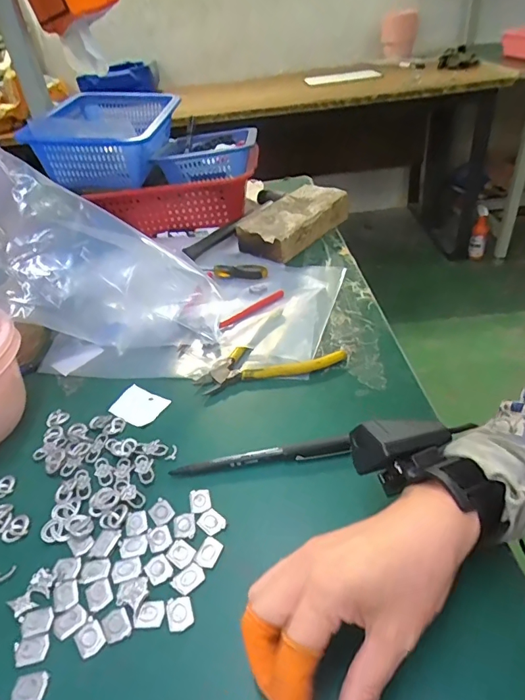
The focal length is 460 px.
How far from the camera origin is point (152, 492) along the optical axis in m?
0.370

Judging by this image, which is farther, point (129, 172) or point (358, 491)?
point (129, 172)

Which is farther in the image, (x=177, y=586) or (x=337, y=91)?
(x=337, y=91)

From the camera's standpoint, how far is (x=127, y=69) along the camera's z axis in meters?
1.933

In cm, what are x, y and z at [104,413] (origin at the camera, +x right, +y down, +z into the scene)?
(-15.5, 6.3, 45.2)

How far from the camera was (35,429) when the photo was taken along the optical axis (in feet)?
1.459

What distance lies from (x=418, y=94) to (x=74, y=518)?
2148 millimetres

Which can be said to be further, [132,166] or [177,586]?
[132,166]

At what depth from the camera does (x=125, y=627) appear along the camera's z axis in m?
0.289

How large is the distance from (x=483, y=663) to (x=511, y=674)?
1.4 centimetres

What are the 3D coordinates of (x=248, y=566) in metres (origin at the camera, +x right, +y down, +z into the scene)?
(-0.010, 0.149, 0.317)

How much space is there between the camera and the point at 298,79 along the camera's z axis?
2.196 metres

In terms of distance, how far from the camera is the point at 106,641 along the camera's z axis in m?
0.285

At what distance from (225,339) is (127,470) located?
19.1 cm

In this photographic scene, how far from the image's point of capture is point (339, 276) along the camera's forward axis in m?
0.607

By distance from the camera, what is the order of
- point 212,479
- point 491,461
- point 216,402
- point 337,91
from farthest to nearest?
1. point 337,91
2. point 216,402
3. point 212,479
4. point 491,461

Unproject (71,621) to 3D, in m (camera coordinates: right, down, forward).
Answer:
(-0.124, 0.176, 0.298)

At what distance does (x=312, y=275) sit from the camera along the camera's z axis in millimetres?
618

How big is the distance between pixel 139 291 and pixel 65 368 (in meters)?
0.134

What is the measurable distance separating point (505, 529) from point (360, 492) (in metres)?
0.098

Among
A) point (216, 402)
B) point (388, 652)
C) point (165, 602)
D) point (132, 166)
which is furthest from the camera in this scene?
point (132, 166)

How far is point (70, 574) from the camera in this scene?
0.323m

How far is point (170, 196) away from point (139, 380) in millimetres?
353
